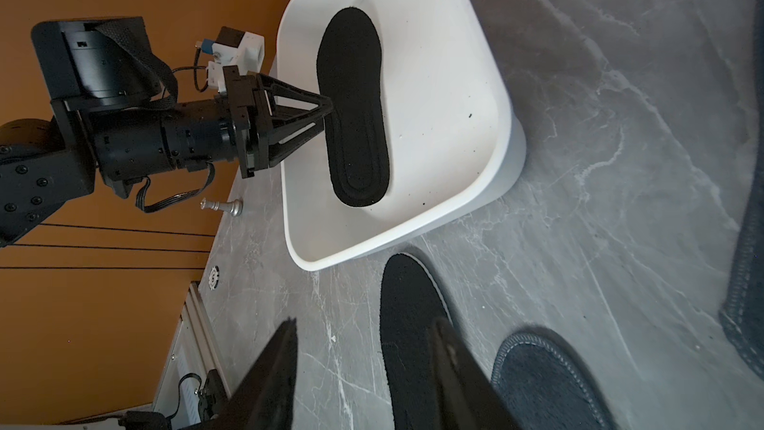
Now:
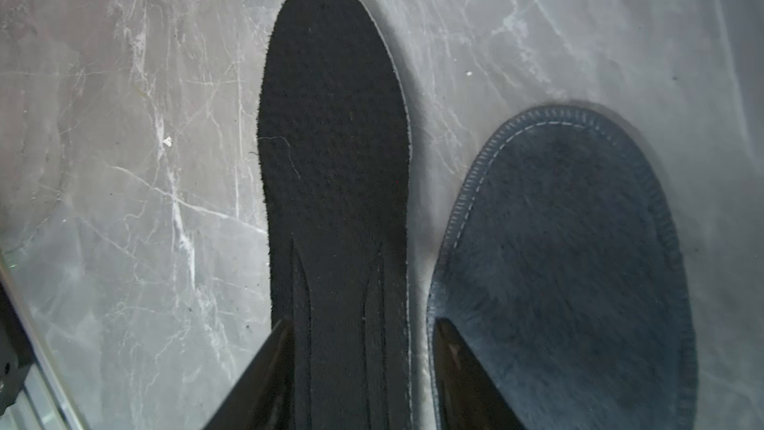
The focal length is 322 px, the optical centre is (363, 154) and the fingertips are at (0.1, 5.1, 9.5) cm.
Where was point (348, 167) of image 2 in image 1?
[429, 363]
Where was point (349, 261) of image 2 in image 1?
[437, 427]
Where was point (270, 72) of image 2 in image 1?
[383, 301]
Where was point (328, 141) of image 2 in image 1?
[417, 345]
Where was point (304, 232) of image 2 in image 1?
[411, 406]
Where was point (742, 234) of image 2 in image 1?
[646, 420]
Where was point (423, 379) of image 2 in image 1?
out of view
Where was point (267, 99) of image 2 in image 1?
[383, 318]
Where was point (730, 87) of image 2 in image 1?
[612, 324]
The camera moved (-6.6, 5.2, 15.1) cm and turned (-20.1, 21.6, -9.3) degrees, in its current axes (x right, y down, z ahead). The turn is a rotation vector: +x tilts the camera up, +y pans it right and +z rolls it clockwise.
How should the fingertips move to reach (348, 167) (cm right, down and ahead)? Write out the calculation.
Match in image 1: (429, 363)
Lens distortion: small
With the camera's turn undone = (429, 363) rotated by (20.1, -21.6, 9.3) degrees = (283, 226)
Parallax in x = 283 - 348 = -65 px
Pixels from centre = 283 - 363 = -80 px
Depth = (focal length * move right - pixels from centre * move ahead) / parallax = (322 * (-6.6) - (-80) * 15.1) / (-65) = (-2125.2 - (-1208)) / (-65) = -917.2 / (-65) = 14.1 cm
Right of the camera = (x - centre x) * depth / focal length = (348 - 363) * 14.1 / 322 = -0.7 cm
Down from the camera = (y - centre y) * depth / focal length = (167 - 154) * 14.1 / 322 = 0.6 cm
From the fingertips = (right, down, depth) - fingertips = (-0.7, 0.6, 14.1) - (0.1, 5.1, 9.5) = (-0.8, -4.5, 4.6) cm
Would the fingertips close on that exact spot? no
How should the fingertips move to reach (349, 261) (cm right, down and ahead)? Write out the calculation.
Match in image 1: (437, 427)
Lens distortion: small, but non-square pixels can throw off triangulation
Depth ~ 14.8 cm
Right of the camera ~ -0.7 cm
Down from the camera ~ 4.6 cm
From the fingertips = (right, down, depth) - fingertips = (-0.7, 4.6, 14.8) - (0.1, 5.1, 9.5) = (-0.8, -0.5, 5.3) cm
Would the fingertips close on that exact spot? no
